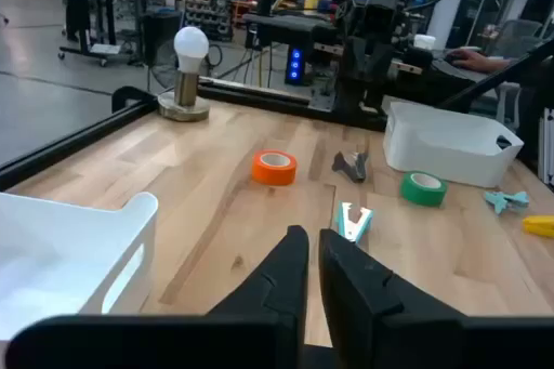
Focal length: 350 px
gripper aperture needed for the green tape roll at <423, 188> (mm)? Leave out the unit.

58

If I'm looking through this camera, how far away is the white tray at <431, 129> (mm)? Leave out the unit.

691

